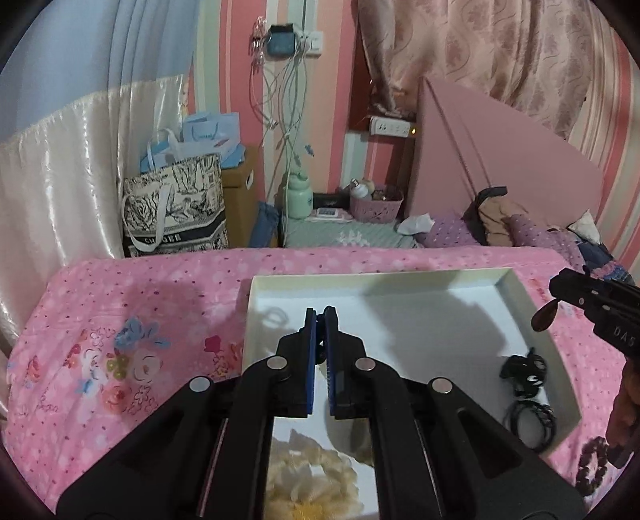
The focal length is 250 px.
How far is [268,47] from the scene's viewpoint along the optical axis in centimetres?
54.6

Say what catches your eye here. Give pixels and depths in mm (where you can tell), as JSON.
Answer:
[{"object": "white tray", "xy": [515, 288], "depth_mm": 248}, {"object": "dark bead bracelet", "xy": [595, 469]}]

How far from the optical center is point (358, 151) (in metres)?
0.841

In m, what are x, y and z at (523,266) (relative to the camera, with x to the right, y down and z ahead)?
(0.338, 0.017, 0.306)

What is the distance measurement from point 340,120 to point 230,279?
718 millimetres

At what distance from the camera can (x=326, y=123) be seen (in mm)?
758

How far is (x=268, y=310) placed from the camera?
0.763 ft

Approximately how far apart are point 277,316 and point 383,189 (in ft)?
2.713

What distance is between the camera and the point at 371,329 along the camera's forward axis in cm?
22.7

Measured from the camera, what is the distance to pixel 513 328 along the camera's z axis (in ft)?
0.745

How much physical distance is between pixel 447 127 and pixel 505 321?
0.714m

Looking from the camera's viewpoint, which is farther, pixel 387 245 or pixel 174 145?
pixel 387 245

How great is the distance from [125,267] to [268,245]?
0.555 meters

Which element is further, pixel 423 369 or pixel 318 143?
pixel 318 143

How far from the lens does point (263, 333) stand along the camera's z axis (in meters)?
0.215

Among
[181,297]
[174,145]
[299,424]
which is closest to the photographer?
[299,424]

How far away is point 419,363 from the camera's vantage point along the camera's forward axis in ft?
0.660

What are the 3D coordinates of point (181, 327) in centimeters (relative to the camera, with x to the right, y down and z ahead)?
(-13.2, 6.9, 20.4)
